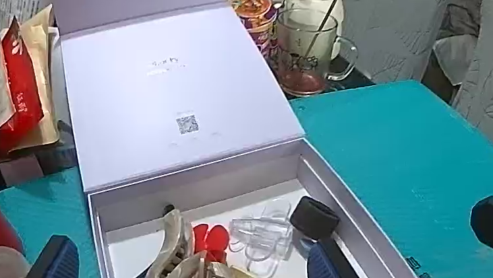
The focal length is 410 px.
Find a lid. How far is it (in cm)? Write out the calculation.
Pixel: (170, 86)
Edge pixels: (67, 93), (256, 46)
Size in pixels = √((256 - 67)² + (93 - 46)²) = 195 px
Real size ≈ 22.0 cm
Distance = focal length × real size / size in pixels = 410 × 22.0 / 195 = 46.3 cm
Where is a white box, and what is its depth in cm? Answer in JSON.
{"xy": [155, 50], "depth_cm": 45.2}
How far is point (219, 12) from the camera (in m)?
0.494
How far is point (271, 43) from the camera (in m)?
0.566
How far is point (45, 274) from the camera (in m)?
0.095
